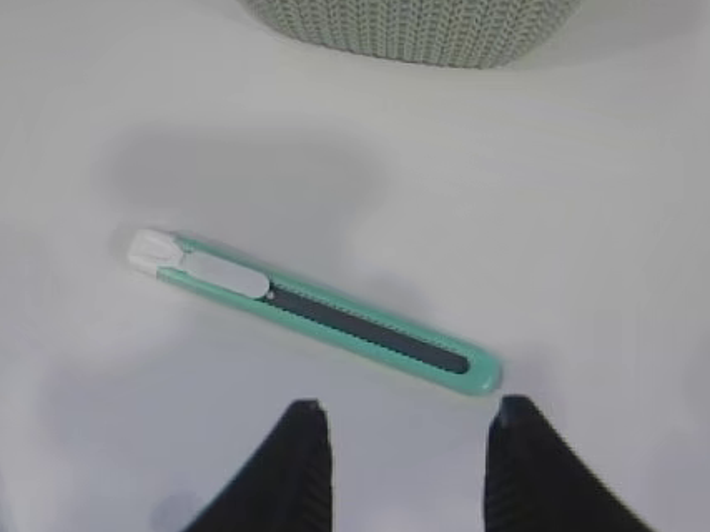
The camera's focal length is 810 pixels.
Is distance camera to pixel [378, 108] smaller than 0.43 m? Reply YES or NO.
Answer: YES
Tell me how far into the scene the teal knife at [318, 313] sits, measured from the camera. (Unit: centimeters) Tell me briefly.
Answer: The teal knife at [318, 313] appears at a camera distance of 27.1 cm.
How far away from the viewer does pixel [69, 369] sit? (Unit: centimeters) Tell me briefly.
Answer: From the viewpoint of this photo, pixel [69, 369] is 27.3 cm away.
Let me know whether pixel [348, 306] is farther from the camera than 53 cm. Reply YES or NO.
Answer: NO
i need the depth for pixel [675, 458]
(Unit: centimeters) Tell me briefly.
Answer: Looking through the camera, pixel [675, 458] is about 26.0 cm away.
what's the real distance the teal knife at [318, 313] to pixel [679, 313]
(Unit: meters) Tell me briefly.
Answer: A string stretched from the teal knife at [318, 313] to pixel [679, 313] would measure 0.125 m.
